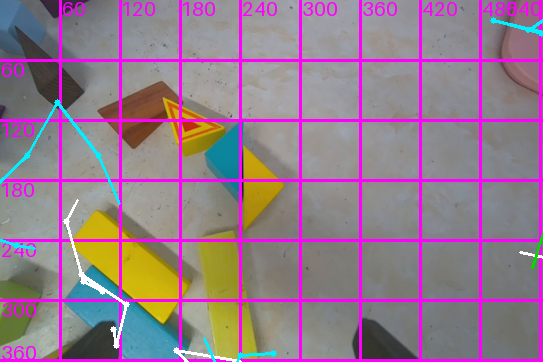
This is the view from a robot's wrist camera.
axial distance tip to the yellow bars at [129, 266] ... 7.3 centimetres.
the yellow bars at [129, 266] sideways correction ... 8.0 centimetres to the left.
